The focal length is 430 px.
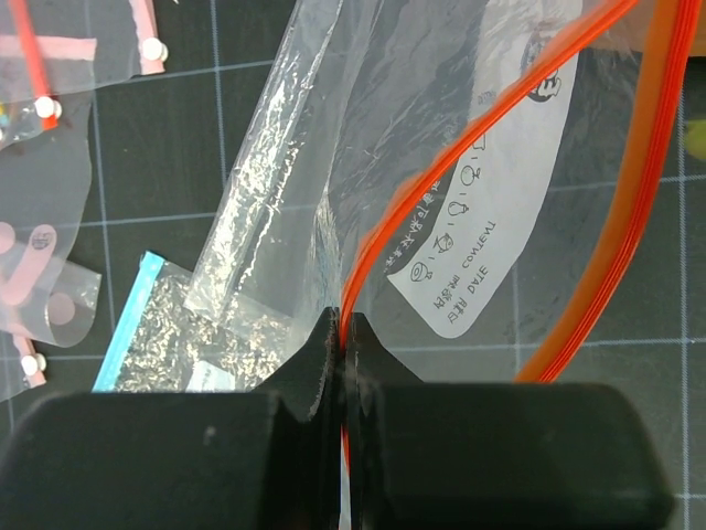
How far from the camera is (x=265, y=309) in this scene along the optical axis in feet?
1.073

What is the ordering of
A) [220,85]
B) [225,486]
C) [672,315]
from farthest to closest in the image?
[220,85], [672,315], [225,486]

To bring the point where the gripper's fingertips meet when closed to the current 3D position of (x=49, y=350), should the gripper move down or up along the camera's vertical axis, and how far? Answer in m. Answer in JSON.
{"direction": "down", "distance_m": 0.050}

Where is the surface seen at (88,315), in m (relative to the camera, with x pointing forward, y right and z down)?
(0.338, -0.209, 0.038)

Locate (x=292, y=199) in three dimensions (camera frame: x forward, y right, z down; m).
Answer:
(0.319, -0.045, -0.050)

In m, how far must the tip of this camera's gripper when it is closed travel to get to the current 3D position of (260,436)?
0.117

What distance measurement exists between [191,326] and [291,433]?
31.6cm

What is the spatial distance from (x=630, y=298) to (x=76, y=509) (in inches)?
13.16

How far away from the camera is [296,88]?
0.309 meters

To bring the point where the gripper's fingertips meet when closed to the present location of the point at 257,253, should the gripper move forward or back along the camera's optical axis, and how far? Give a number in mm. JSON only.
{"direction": "forward", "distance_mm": 176}

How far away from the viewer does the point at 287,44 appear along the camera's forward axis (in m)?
0.312

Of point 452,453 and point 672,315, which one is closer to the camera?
point 452,453

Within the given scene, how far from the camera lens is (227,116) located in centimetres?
32.2

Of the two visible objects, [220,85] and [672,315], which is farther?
[220,85]

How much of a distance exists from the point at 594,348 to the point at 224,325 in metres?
0.268

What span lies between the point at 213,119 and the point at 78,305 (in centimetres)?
17.8

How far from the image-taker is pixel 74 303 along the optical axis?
33.3cm

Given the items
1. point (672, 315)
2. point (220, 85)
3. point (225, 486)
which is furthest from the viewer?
point (220, 85)

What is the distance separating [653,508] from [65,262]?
395 millimetres

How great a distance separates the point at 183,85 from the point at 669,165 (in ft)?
1.139

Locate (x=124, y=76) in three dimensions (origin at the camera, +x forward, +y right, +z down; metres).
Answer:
(0.329, -0.177, -0.146)

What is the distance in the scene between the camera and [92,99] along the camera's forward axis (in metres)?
0.335

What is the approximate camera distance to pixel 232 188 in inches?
12.79

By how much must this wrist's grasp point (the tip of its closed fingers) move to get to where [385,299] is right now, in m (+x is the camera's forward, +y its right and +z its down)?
(0.165, 0.026, 0.005)

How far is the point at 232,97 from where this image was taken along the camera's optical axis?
0.321 metres

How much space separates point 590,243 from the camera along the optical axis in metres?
0.293

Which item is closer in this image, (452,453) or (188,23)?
(452,453)
